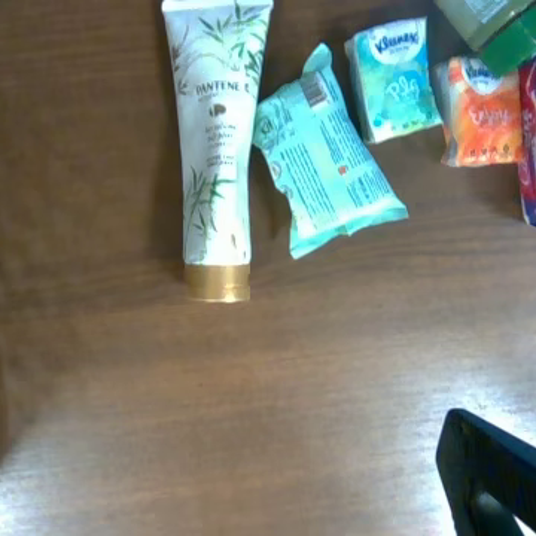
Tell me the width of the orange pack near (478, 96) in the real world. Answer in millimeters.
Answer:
53 mm.
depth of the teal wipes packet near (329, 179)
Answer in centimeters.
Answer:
32.7 cm.
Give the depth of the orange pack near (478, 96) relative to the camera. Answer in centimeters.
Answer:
33.1 cm.
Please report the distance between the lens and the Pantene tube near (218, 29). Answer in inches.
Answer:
12.9 in.
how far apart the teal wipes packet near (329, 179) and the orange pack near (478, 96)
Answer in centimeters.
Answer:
12.0 cm.
